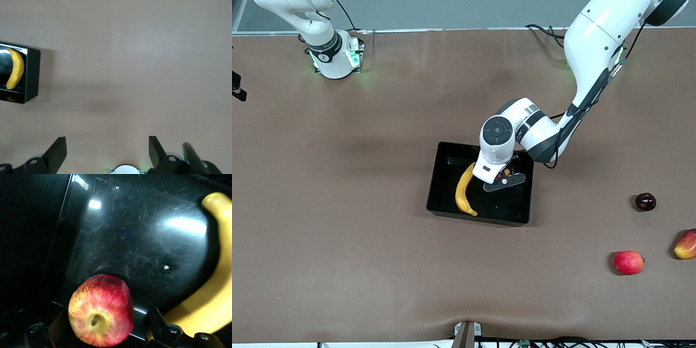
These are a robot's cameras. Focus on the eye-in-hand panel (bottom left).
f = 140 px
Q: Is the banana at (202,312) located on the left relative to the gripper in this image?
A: No
